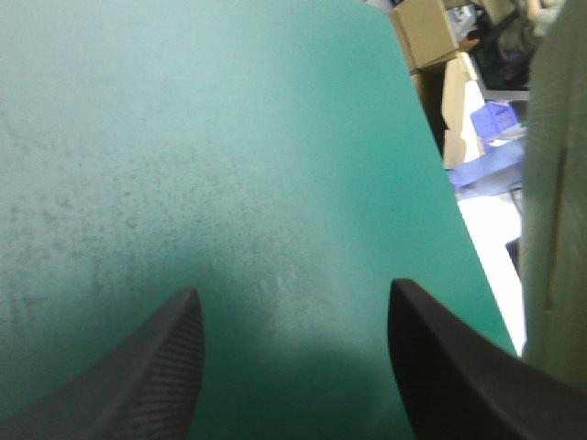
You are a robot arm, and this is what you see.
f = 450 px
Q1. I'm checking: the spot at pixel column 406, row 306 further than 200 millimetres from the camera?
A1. No.

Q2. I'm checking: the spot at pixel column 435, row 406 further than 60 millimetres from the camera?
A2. Yes.

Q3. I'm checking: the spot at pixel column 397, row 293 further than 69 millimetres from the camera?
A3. Yes.

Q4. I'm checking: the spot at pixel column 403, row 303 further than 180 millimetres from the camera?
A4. No.

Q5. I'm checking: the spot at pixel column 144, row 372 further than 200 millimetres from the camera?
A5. No.

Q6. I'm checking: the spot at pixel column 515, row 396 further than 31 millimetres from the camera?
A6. Yes.

